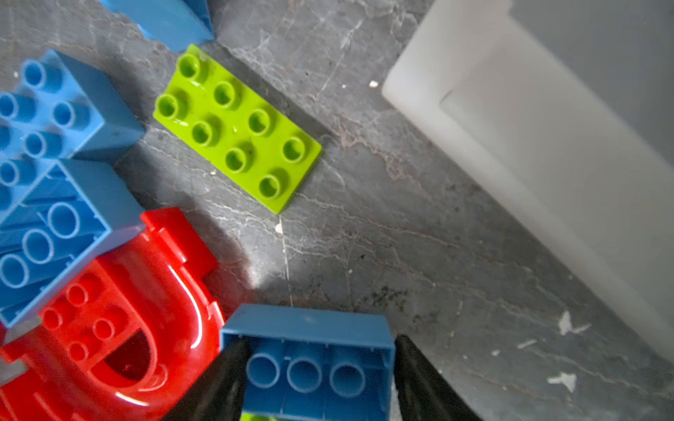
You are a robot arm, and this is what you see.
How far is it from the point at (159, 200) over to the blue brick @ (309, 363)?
I get 94 millimetres.
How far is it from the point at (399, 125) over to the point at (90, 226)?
I get 128 millimetres.
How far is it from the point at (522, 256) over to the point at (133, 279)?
I get 164 millimetres.
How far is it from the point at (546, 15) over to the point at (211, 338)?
I get 175 millimetres.
